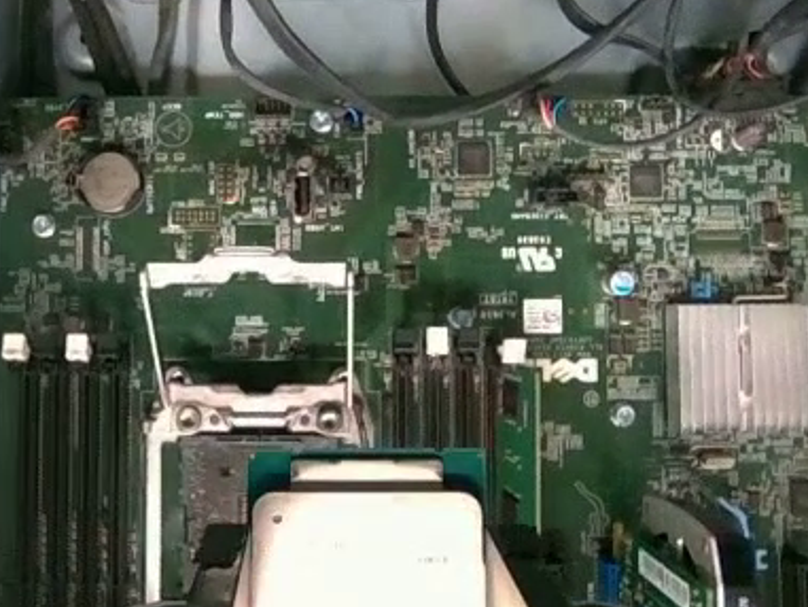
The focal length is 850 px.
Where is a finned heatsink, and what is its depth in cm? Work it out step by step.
Pixel: (739, 368)
Edge pixels: (741, 304), (741, 434)
Apparent span = 434 − 304 = 130 px
Actual span ≈ 4.2 cm
Distance = focal length × actual span ÷ apparent span = 850 × 4.2 ÷ 130 = 27.5 cm
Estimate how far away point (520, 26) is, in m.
0.301
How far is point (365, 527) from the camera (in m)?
0.154
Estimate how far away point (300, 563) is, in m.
0.154
